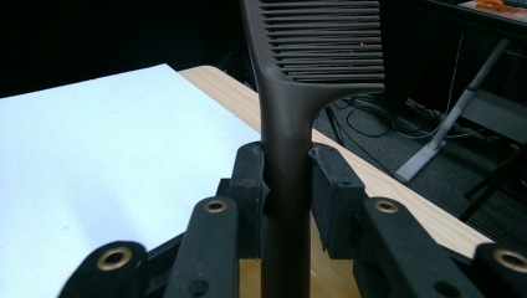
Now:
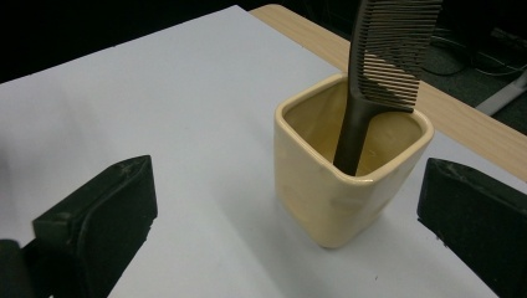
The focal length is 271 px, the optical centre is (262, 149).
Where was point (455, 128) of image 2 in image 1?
hidden
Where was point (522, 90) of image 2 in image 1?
[434, 152]
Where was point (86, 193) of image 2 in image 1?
on the gripper
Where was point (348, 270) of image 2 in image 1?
out of view
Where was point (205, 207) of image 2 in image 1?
out of view
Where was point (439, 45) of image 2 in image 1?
[366, 109]
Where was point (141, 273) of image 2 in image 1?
out of view
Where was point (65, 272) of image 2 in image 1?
on the gripper
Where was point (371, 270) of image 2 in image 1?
out of view
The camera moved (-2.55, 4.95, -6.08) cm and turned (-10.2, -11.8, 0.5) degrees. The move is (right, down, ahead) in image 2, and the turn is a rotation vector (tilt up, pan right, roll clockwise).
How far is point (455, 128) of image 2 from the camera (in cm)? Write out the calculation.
Same point in image 1: hidden, so can't triangulate
Depth by eye ≈ 33.1 cm
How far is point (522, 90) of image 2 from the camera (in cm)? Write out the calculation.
Same point in image 1: (434, 152)
Lens distortion: small
Corrected for the turn = (434, 152) rotated by (10.2, 11.8, -0.5) degrees = (529, 97)
Disparity in x = 529 - 522 = 7 px, too small to triangulate
Depth by eye ≈ 129.3 cm
